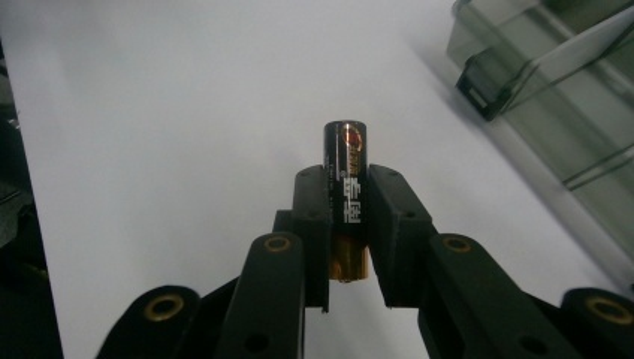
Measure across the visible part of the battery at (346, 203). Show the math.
Real size ≈ 4.6 cm
Opposite edges: (346, 120), (346, 281)
Apparent size = 281 - 120 = 161 px
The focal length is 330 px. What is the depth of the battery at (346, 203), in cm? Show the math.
Distance = focal length · real size / apparent size = 330 · 4.6 / 161 = 9.4 cm
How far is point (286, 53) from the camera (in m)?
0.21
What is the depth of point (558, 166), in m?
0.15
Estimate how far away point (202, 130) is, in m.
0.20
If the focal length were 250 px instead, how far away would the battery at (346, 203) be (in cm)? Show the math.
Distance = focal length · real size / apparent size = 250 · 4.6 / 161 = 7.1 cm
